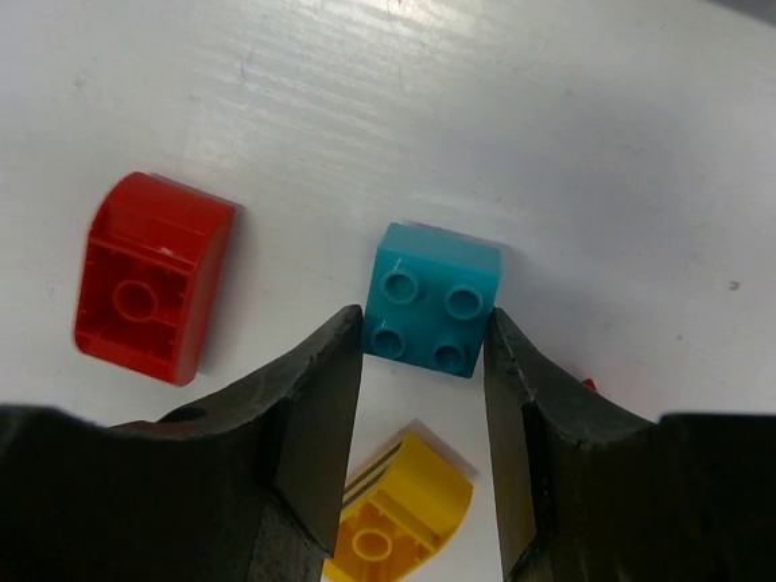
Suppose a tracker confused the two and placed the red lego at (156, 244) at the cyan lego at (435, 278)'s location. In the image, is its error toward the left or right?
right
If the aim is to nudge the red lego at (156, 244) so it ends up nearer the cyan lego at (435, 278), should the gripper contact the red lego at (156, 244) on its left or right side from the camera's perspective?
left
